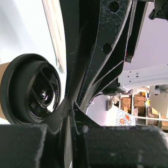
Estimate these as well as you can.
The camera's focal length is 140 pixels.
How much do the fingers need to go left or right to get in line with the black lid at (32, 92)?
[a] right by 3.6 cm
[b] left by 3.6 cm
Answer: b
